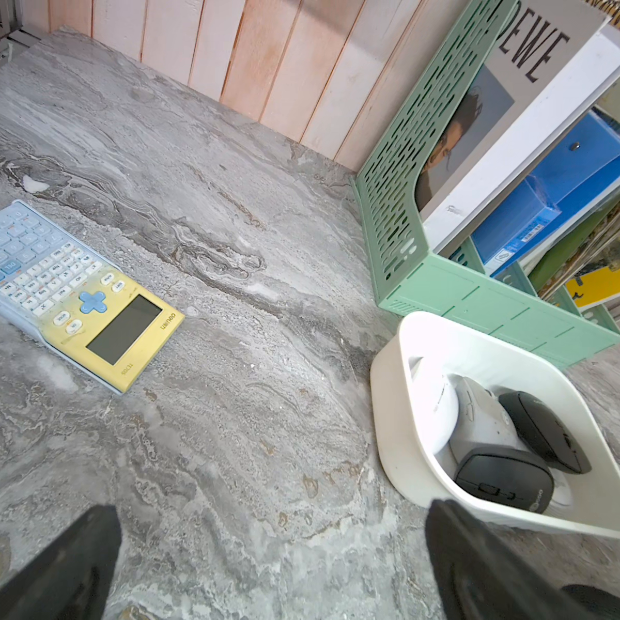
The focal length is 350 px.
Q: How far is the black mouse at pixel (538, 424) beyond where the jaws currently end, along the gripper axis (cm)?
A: 19.6 cm
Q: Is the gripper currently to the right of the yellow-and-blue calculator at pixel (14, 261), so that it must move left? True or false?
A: true
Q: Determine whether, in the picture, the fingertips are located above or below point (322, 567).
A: above
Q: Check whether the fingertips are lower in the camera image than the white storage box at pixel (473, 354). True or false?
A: true
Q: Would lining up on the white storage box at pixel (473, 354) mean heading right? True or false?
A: true
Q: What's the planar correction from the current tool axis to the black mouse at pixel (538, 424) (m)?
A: right by 0.260 m, down by 0.154 m
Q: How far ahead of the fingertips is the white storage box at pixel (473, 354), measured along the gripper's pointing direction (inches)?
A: 9.8 in
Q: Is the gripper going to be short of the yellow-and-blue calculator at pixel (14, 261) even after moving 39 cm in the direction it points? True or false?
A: false
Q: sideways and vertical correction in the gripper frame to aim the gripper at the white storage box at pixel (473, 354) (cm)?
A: right by 21.1 cm, down by 11.1 cm
